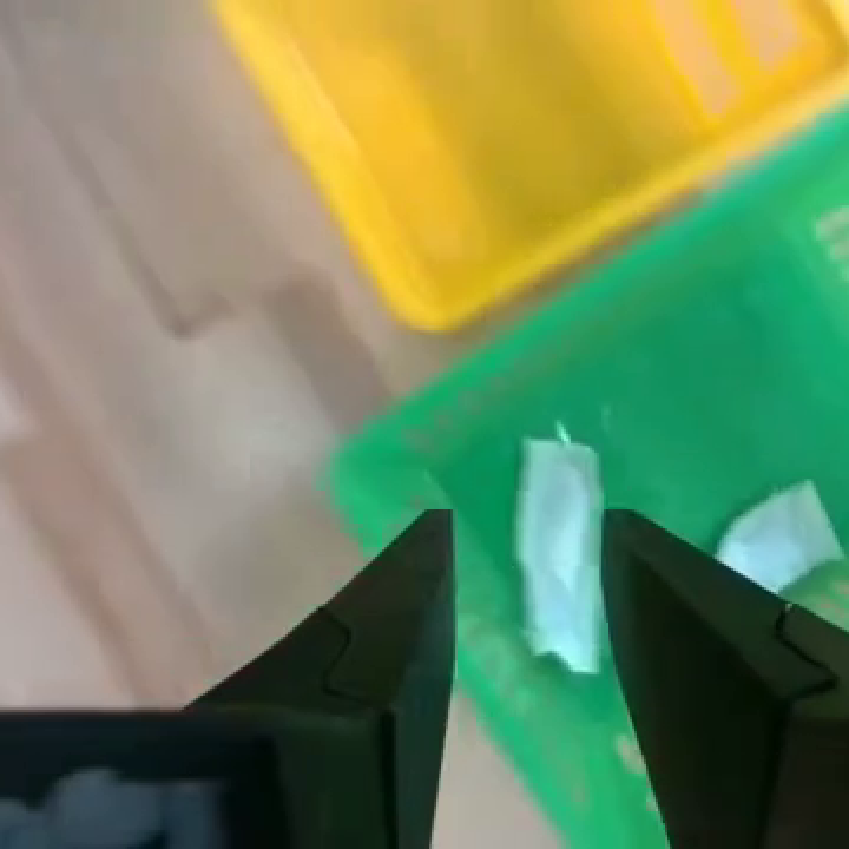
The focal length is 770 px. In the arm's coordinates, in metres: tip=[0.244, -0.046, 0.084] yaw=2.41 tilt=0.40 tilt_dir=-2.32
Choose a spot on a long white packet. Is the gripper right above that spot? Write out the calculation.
Long white packet: at (557, 567)
Where the gripper would land: (510, 505)
Error right in the image ~ 0.013 m
Error up in the image ~ -0.016 m
Image right, in the arm's axes = (cos(yaw), sin(yaw)) = (cos(2.41), sin(2.41)) = (-0.744, 0.668)
Image up, in the arm's axes = (-sin(yaw), cos(yaw)) = (-0.668, -0.744)
Move = error right * image right + error up * image up = 0.013 * (-0.744, 0.668) + (-0.016) * (-0.668, -0.744) = (0.001, 0.021) m
Target = tip + move = (0.244, -0.046) + (0.001, 0.021) = (0.245, -0.025) m
Distance to move = sqrt(0.001**2 + 0.021**2) = 0.021 m
Lined up (within 0.02 m)? 0.021 >= 0.02, so no
